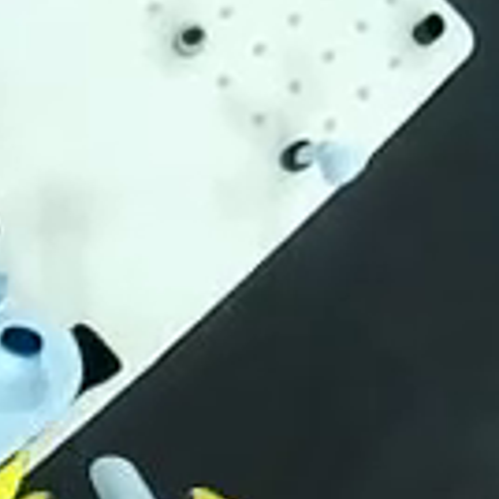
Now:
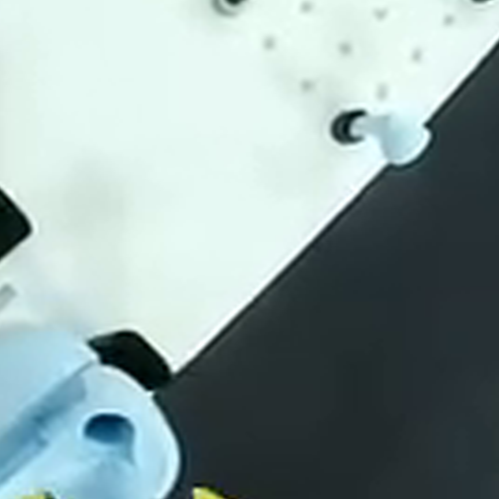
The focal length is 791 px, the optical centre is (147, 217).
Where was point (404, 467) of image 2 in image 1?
[357, 484]
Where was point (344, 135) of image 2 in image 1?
[292, 164]
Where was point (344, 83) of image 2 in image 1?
[293, 117]
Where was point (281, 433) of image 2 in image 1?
[235, 445]
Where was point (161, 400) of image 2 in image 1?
[121, 406]
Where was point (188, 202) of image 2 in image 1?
[147, 222]
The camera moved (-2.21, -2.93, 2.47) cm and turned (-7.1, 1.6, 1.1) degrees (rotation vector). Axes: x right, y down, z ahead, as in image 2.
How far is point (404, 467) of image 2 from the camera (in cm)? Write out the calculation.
Match in image 1: (357, 484)
Lens distortion: too large to triangulate
Estimated depth ~ 28.5 cm
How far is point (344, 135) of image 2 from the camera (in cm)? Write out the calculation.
Match in image 1: (292, 164)
Lens distortion: too large to triangulate
Estimated depth ~ 26.4 cm
